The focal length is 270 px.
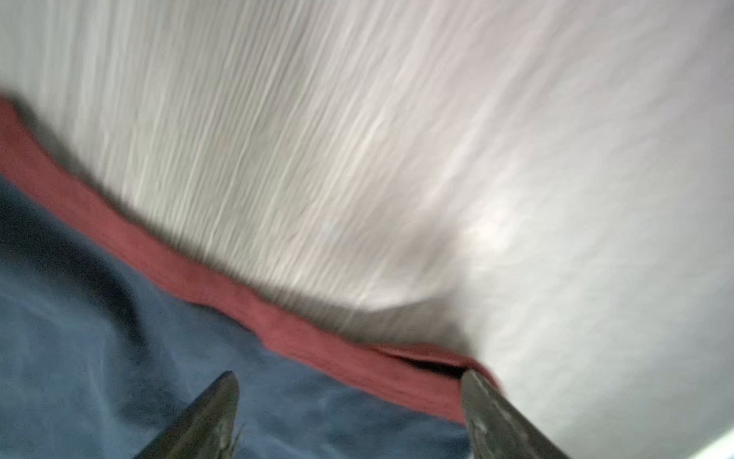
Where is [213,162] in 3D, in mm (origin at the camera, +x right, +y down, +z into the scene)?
(-61, -25, 103)

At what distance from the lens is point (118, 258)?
119mm

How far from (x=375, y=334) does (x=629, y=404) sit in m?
0.105

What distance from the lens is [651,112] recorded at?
0.083m

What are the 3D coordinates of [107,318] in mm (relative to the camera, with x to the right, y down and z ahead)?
(-128, 41, 125)

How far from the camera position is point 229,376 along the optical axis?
7.5cm

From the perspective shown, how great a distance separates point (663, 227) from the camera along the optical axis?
91mm

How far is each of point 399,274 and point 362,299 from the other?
1.9 cm

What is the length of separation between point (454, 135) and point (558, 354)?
0.092 metres

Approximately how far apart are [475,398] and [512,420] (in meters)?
0.012

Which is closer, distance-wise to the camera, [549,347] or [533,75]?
[533,75]

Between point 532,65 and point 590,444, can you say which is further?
point 590,444

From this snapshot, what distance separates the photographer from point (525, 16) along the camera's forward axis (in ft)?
0.260

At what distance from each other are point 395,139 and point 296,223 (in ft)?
0.160

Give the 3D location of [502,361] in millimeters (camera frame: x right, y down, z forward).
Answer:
(56, 52, 114)

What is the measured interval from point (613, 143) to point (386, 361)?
110mm

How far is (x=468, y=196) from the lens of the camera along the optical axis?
0.315 feet

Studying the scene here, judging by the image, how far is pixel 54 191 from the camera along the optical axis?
0.112 metres

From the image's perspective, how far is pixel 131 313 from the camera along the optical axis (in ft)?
0.424

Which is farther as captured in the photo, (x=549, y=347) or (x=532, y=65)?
(x=549, y=347)

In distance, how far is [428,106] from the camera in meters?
0.089
